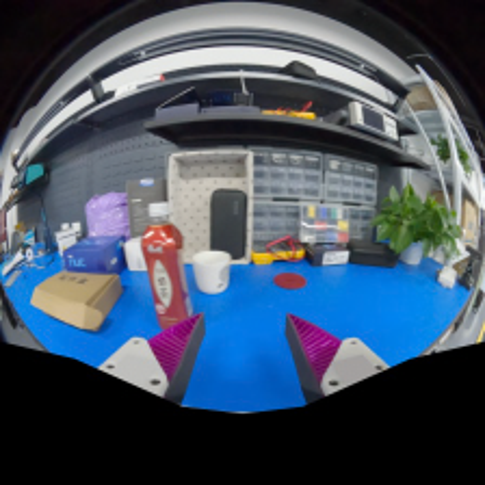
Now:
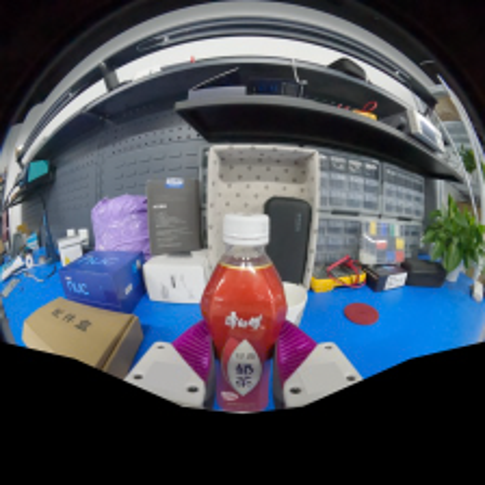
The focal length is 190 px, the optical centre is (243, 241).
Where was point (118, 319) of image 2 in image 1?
[105, 277]
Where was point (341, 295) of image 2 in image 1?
[280, 268]
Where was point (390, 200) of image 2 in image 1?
[334, 187]
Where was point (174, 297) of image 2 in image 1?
hidden
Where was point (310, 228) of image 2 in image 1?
[246, 212]
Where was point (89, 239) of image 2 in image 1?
[82, 230]
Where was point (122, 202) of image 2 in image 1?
[109, 198]
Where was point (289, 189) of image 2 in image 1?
[233, 182]
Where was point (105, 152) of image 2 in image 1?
[93, 156]
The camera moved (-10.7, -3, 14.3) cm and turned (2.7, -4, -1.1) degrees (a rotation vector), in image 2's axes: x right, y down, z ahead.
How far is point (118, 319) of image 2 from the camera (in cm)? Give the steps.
Same point in image 1: (105, 277)
Lens distortion: too large to triangulate
Depth by eye ~ 23.7 cm
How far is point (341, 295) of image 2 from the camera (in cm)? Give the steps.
Same point in image 1: (280, 268)
Lens distortion: too large to triangulate
Depth by eye ~ 43.1 cm
